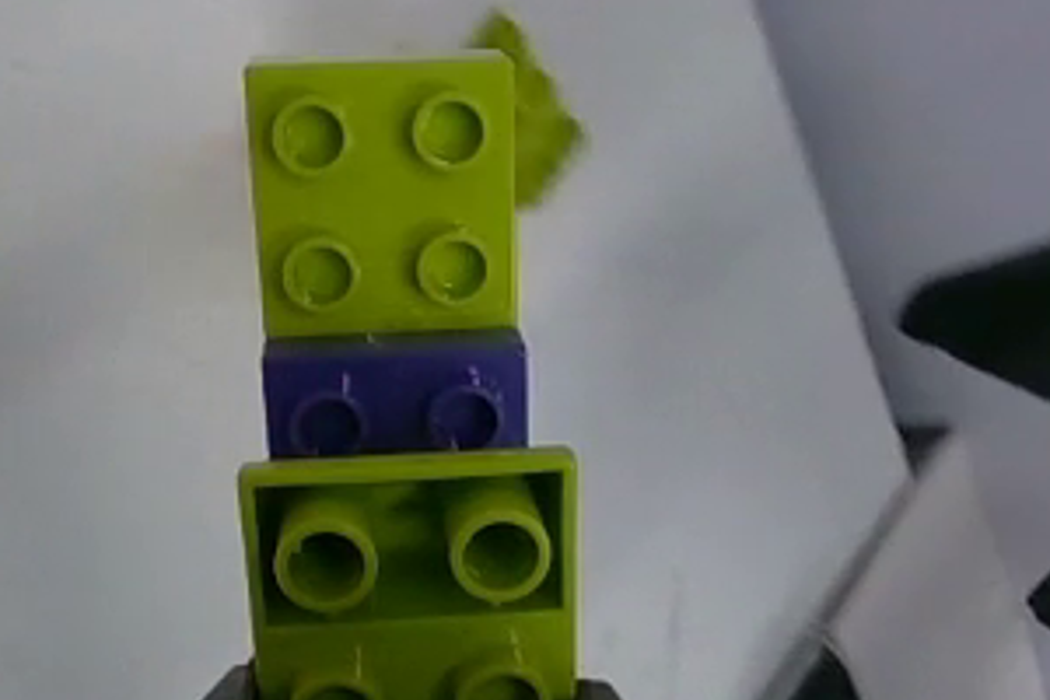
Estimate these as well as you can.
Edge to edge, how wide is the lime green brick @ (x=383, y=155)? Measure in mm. Looks like 25 mm.
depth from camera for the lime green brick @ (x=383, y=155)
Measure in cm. Estimated at 12.9 cm.
